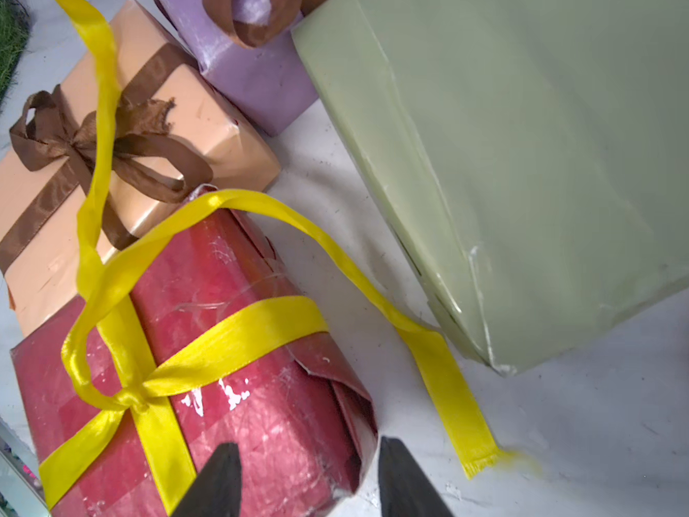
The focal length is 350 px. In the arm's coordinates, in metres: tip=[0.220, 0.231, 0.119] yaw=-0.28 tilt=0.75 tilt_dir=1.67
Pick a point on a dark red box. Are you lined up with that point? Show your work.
Dark red box: pixel (244, 389)
Going straight down, the gripper lands at: (340, 430)
Offset right in the picture ≈ -0.036 m
Offset up in the picture ≈ 0.013 m
Picture right, in the arm's axes = (cos(yaw), sin(yaw)) = (cos(-0.28), sin(-0.28)) = (0.961, -0.276)
Picture up, in the arm's axes = (-sin(yaw), cos(yaw)) = (0.276, 0.961)
Move = offset right × picture right + offset up × picture up = -0.036 × (0.961, -0.276) + 0.013 × (0.276, 0.961) = (-0.031, 0.022) m
Target = tip + move = (0.220, 0.231) + (-0.031, 0.022) = (0.189, 0.253) m
Length of the move = √((-0.031)² + 0.022²) = 0.038 m
Lined up (within 0.02 m)? 0.038 ≥ 0.02, so no
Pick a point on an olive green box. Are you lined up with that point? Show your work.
Olive green box: pixel (566, 146)
Going straight down, the gripper lands at: (340, 430)
Offset right in the picture ≈ 0.083 m
Offset up in the picture ≈ 0.092 m
Picture right, in the arm's axes = (cos(yaw), sin(yaw)) = (cos(-0.28), sin(-0.28)) = (0.961, -0.276)
Picture up, in the arm's axes = (-sin(yaw), cos(yaw)) = (0.276, 0.961)
Move = offset right × picture right + offset up × picture up = 0.083 × (0.961, -0.276) + 0.092 × (0.276, 0.961) = (0.105, 0.066) m
Target = tip + move = (0.220, 0.231) + (0.105, 0.066) = (0.325, 0.297) m
Length of the move = √(0.105² + 0.066²) = 0.124 m
Lined up (within 0.02 m)? 0.124 ≥ 0.02, so no
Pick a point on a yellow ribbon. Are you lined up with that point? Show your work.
Yellow ribbon: pixel (138, 393)
Going straight down, the gripper lands at: (340, 430)
Offset right in the picture ≈ -0.079 m
Offset up in the picture ≈ 0.011 m
Picture right, in the arm's axes = (cos(yaw), sin(yaw)) = (cos(-0.28), sin(-0.28)) = (0.961, -0.276)
Picture up, in the arm's axes = (-sin(yaw), cos(yaw)) = (0.276, 0.961)
Move = offset right × picture right + offset up × picture up = -0.079 × (0.961, -0.276) + 0.011 × (0.276, 0.961) = (-0.073, 0.032) m
Target = tip + move = (0.220, 0.231) + (-0.073, 0.032) = (0.147, 0.263) m
Length of the move = √((-0.073)² + 0.032²) = 0.080 m
Lined up (within 0.02 m)? 0.080 ≥ 0.02, so no
